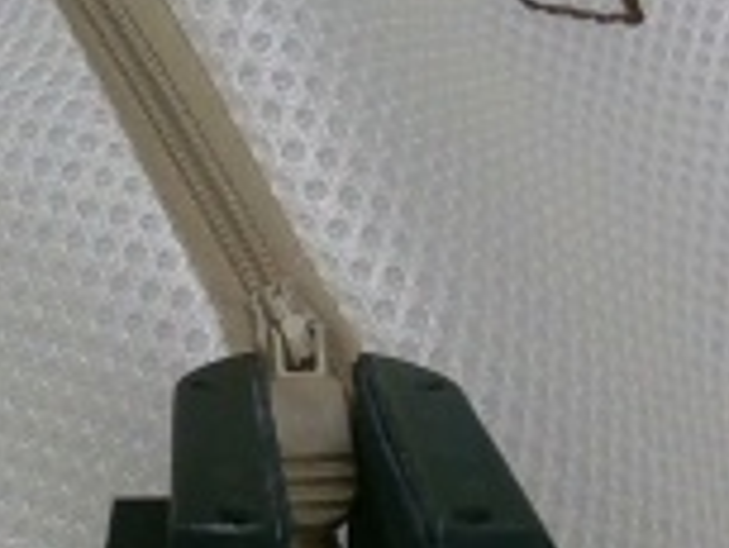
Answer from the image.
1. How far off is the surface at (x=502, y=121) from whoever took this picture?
14.9 cm.
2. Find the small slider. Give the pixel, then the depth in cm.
(x=293, y=326), 10.1 cm
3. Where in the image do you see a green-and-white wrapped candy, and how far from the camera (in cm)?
I can't spot any green-and-white wrapped candy.
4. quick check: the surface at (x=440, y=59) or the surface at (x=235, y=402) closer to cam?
The surface at (x=235, y=402).
